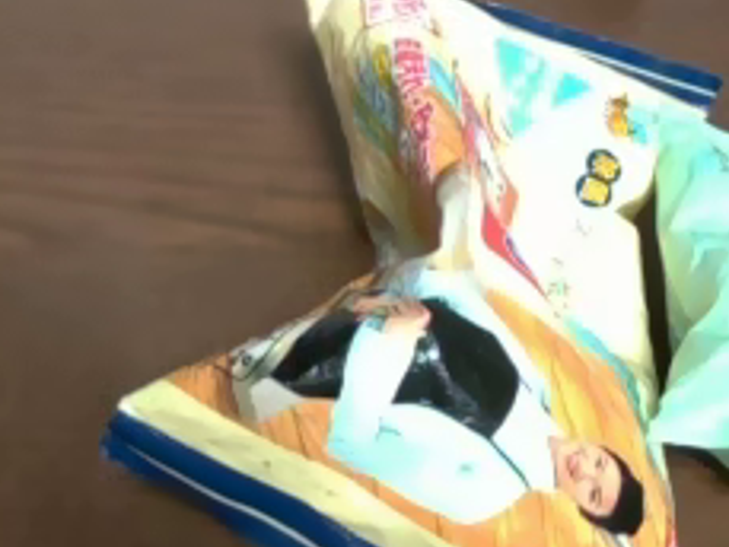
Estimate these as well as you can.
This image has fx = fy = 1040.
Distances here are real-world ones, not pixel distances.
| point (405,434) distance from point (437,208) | 53 millimeters |
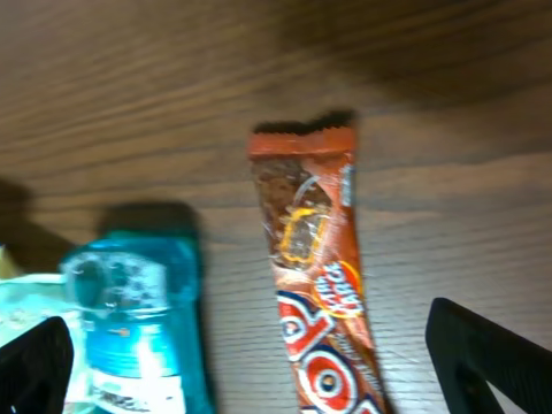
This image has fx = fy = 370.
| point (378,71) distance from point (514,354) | 131 millimeters |
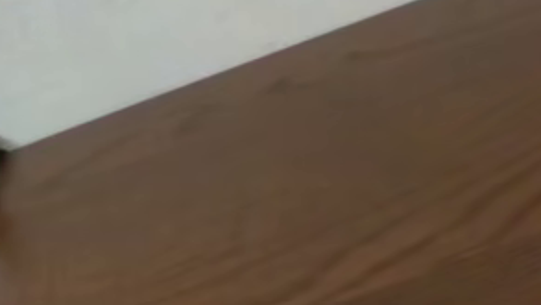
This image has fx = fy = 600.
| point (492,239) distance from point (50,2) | 427 millimeters |
